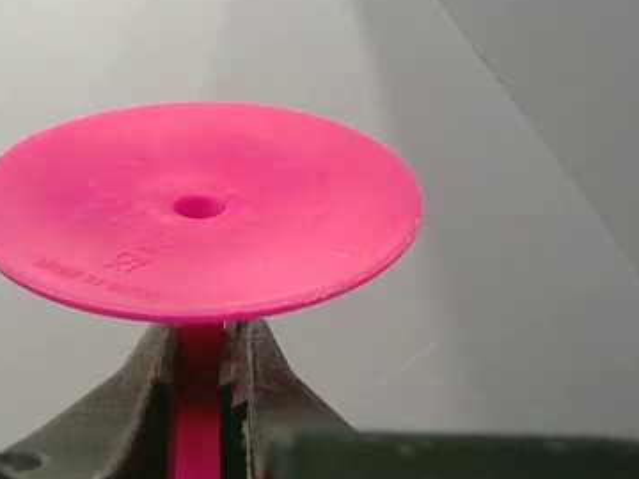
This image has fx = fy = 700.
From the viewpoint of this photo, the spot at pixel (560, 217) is eighty-nine centimetres away.
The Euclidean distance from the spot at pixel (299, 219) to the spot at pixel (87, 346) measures sixty-two centimetres.
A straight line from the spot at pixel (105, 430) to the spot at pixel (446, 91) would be eighty-two centimetres long.
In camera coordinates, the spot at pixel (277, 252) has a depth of ten centimetres.
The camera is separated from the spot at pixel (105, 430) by eight centimetres.
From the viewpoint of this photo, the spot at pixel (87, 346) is sixty-eight centimetres away.
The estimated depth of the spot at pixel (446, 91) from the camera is eighty-six centimetres.
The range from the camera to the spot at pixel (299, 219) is eleven centimetres.
